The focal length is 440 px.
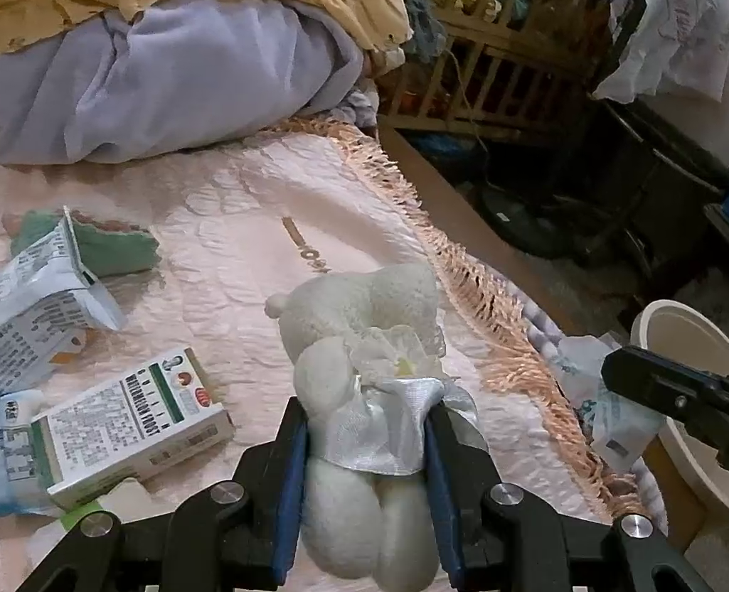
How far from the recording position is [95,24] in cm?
26.7

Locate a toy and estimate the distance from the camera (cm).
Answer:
[365,413], 10.4 cm

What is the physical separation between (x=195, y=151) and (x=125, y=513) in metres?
0.301

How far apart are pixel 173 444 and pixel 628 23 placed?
1.240m

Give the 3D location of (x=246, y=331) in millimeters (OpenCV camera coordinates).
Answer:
(-73, 22, 266)

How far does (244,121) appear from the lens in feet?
1.135

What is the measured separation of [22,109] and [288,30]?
9.82 inches

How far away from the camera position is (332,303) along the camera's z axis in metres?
0.144

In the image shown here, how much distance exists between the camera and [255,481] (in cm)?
8.3

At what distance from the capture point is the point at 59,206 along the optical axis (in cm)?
30.4

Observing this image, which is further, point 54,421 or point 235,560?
point 54,421

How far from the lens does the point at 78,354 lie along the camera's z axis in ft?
0.765

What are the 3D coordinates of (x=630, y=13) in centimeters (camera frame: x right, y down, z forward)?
(67.2, -72.1, 78.6)

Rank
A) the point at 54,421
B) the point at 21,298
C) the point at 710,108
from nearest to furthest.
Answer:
1. the point at 54,421
2. the point at 21,298
3. the point at 710,108

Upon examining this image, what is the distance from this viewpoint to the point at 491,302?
299 mm

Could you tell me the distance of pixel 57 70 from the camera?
26.5cm

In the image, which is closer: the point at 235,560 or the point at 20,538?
the point at 235,560

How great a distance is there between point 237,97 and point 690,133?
125.7 centimetres
